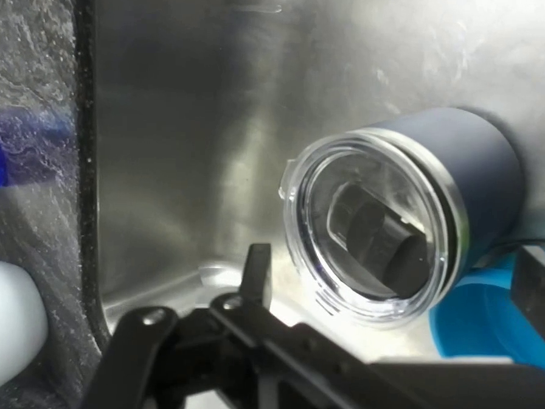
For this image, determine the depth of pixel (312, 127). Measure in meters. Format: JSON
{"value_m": 0.325}

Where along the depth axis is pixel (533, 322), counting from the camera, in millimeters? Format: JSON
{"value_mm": 140}

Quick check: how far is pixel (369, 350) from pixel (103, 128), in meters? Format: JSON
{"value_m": 0.248}

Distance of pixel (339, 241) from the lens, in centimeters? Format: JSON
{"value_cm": 20.5}

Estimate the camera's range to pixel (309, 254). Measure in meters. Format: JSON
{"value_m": 0.213}

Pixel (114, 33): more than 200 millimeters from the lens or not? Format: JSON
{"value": true}

